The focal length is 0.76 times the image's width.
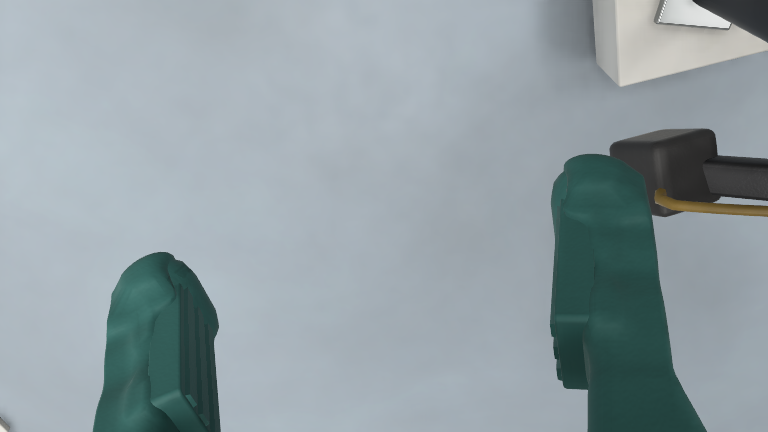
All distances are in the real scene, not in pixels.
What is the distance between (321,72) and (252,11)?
2.62 inches

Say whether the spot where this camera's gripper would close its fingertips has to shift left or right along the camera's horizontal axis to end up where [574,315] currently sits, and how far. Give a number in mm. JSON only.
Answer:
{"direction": "right", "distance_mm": 29}

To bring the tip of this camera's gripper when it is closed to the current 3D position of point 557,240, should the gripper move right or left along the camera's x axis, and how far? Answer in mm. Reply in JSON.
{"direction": "right", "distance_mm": 32}

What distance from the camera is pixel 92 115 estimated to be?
47.2cm

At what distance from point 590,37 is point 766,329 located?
398 millimetres

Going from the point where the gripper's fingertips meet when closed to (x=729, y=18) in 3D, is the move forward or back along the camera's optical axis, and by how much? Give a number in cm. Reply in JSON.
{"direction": "forward", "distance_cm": 20.7}

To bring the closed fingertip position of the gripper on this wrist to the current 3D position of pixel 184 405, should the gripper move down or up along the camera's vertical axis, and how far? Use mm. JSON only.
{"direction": "down", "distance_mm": 23}

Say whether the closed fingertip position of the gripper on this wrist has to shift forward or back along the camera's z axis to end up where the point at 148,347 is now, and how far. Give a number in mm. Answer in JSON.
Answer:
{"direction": "back", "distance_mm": 21}

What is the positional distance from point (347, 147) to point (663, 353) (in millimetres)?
429

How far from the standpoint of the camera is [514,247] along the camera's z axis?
0.555 meters

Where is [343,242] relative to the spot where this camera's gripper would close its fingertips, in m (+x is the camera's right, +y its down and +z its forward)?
(-0.035, 0.018, 0.424)

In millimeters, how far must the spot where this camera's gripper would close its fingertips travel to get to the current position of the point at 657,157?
103

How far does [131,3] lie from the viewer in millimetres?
425

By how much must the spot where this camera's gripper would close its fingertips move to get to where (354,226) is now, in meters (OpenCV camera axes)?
(-0.025, 0.003, 0.414)

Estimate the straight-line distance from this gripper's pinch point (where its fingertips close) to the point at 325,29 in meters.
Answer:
0.350

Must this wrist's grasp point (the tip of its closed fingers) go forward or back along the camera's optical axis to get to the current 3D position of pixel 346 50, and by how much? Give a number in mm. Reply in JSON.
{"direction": "forward", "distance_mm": 325}

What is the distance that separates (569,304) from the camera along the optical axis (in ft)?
0.278

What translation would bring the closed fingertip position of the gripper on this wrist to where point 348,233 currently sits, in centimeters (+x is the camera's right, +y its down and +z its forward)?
(-3.0, 1.0, 41.9)

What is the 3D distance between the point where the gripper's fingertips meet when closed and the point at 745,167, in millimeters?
124

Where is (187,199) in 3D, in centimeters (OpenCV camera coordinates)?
(-17.3, -1.5, 51.7)
